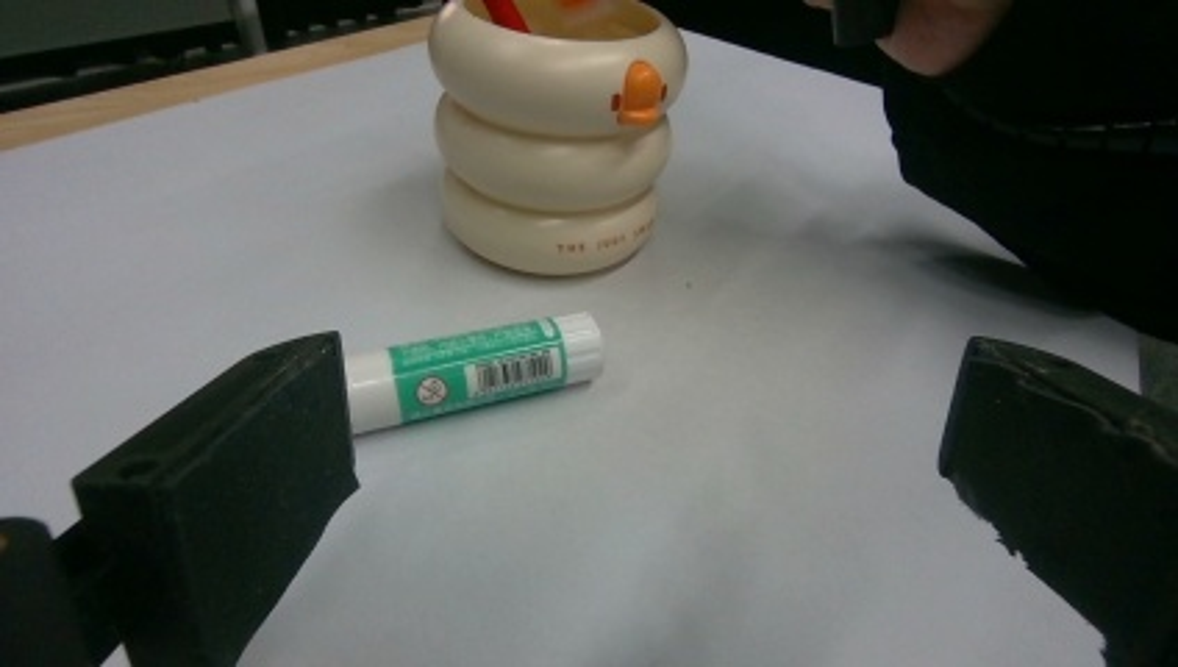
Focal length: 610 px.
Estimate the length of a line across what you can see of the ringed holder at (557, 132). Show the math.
Actual size ≈ 9.6 cm
Opposite edges: (437, 137), (670, 137)
Size in the image = 670 − 437 = 233 px
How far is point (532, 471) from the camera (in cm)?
19.4
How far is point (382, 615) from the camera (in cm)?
15.6
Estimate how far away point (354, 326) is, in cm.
23.4
